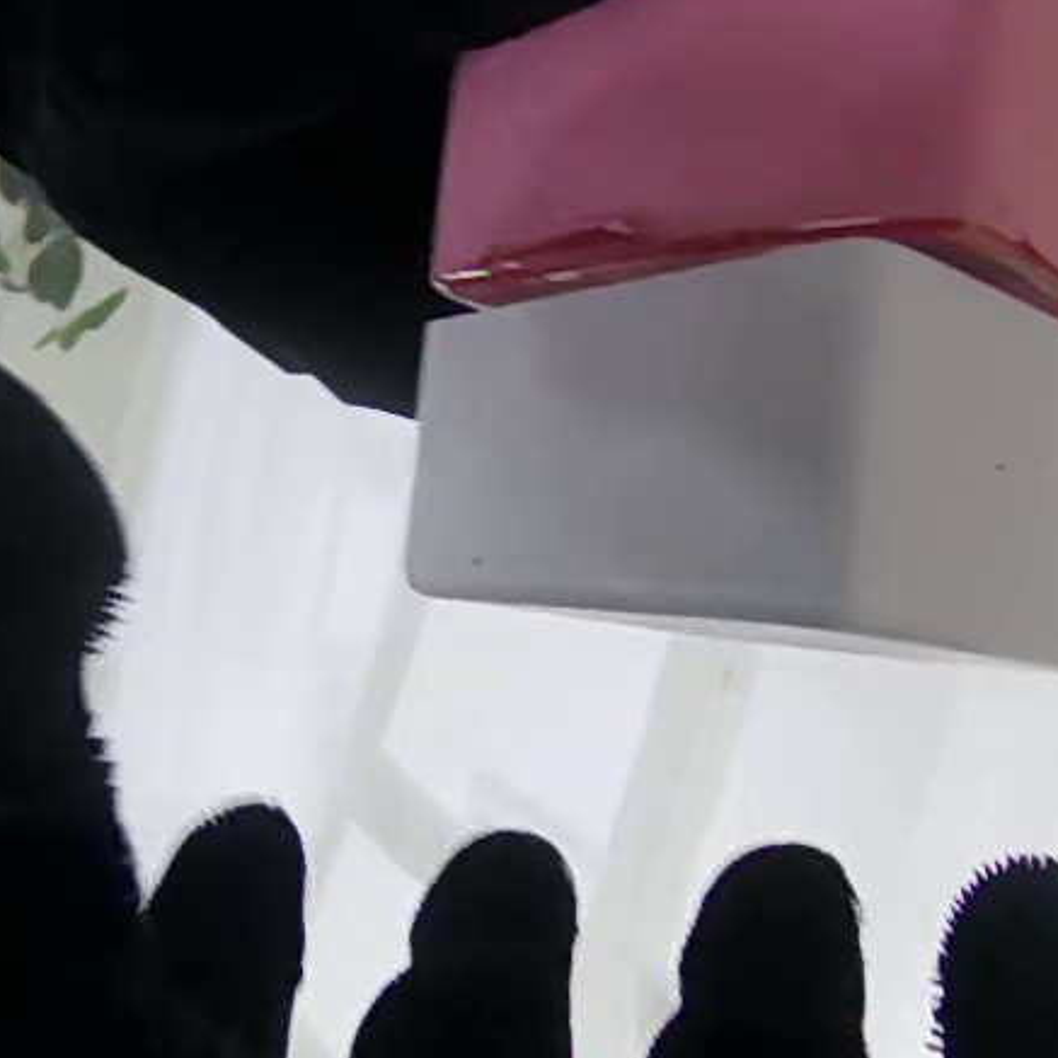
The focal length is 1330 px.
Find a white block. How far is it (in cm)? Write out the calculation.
Position in the image: (792, 444)
Endpoints: (784, 634), (828, 242)
Size in the image = sqrt((828 - 784)**2 + (634 - 242)**2) = 394 px
Actual size ~ 3.1 cm
Depth = focal length * actual size / size in the image = 1330 * 3.1 / 394 = 10.5 cm
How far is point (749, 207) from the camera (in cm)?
11.0
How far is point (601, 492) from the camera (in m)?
0.12
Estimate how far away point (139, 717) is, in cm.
96.4
